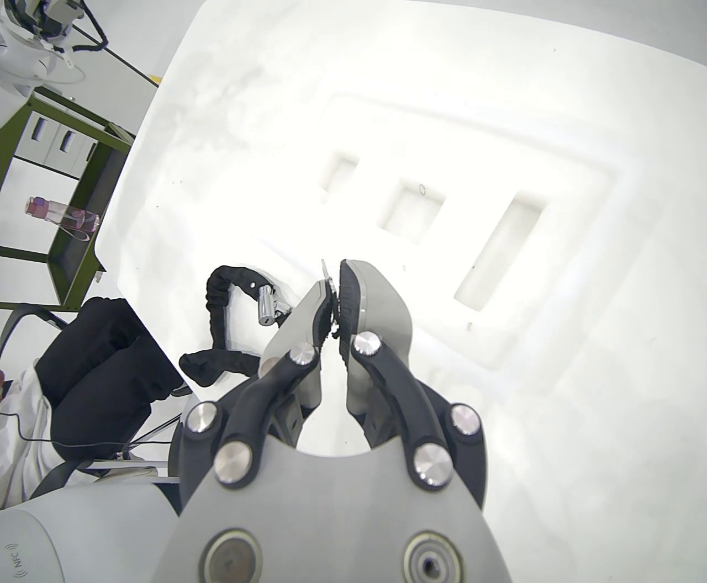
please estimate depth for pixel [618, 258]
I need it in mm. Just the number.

194

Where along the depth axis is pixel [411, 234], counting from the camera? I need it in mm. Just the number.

245

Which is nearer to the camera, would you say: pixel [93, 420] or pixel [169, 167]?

pixel [169, 167]

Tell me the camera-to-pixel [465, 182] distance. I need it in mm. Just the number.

221

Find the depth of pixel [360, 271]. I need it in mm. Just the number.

108

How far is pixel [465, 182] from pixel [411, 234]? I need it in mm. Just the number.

64

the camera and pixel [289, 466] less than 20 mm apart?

no

